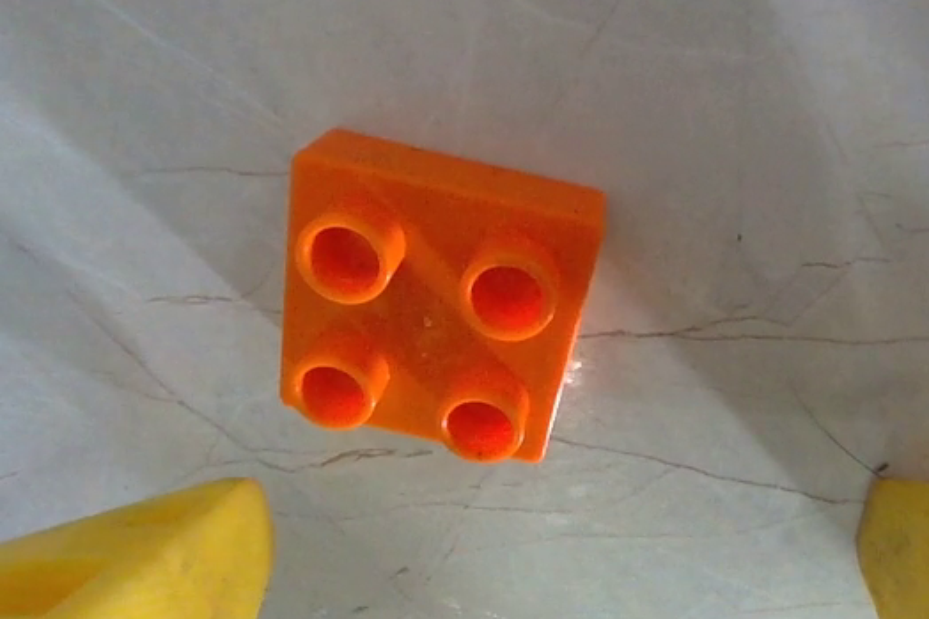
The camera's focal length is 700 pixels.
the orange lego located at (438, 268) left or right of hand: Left
